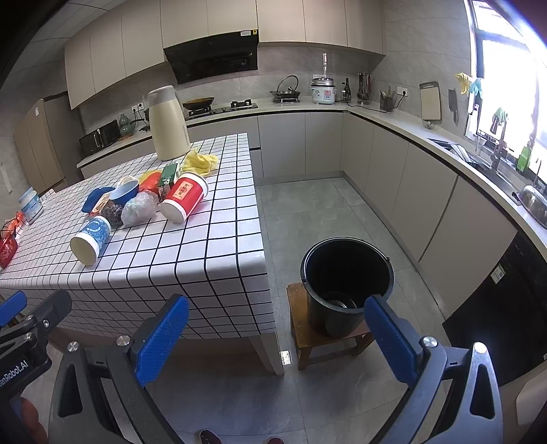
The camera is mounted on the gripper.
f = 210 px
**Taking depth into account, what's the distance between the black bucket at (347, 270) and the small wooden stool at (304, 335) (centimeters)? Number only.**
24.8

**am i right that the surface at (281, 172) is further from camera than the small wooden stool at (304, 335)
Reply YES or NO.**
YES.

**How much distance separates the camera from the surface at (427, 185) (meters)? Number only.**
0.968

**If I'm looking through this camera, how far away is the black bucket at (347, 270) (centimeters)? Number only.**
62.5

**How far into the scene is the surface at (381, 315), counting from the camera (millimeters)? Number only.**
87

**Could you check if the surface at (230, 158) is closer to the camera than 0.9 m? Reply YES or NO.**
YES.

